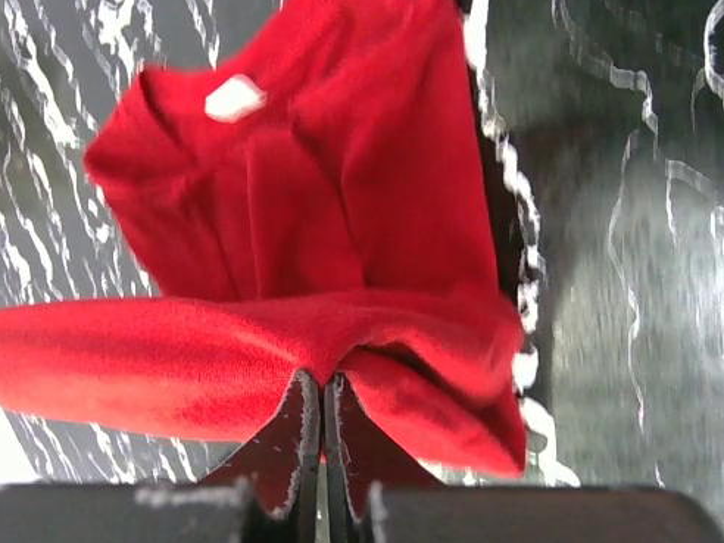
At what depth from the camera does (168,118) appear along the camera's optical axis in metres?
0.335

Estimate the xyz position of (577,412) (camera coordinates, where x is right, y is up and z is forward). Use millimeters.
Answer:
(105, -69, 282)

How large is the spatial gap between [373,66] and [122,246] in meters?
0.266

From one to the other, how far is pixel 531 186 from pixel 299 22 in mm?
130

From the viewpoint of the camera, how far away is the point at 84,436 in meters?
0.608

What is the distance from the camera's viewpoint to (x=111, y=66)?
1.192 ft

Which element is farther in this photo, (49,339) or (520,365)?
(520,365)

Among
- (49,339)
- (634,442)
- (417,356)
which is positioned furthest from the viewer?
(634,442)

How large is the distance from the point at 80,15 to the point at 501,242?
0.974ft

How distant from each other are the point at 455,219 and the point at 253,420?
13.4cm

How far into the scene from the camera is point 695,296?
235mm

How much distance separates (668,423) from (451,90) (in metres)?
0.176

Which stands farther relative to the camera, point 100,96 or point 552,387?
point 100,96

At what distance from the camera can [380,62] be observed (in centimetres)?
25.2

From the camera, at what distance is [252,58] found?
0.295 meters

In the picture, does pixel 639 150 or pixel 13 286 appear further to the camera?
pixel 13 286

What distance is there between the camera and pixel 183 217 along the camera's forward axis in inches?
14.13

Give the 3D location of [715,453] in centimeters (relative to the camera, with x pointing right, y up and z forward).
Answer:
(15.4, -8.0, 25.4)

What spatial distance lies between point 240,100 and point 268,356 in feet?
0.571

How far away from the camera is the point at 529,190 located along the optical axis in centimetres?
25.4

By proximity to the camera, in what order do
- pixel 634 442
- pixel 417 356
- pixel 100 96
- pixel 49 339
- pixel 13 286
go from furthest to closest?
1. pixel 13 286
2. pixel 100 96
3. pixel 634 442
4. pixel 49 339
5. pixel 417 356

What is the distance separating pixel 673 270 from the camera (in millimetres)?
236

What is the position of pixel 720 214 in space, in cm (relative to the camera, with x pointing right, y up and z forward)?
(13.2, 2.1, 22.1)
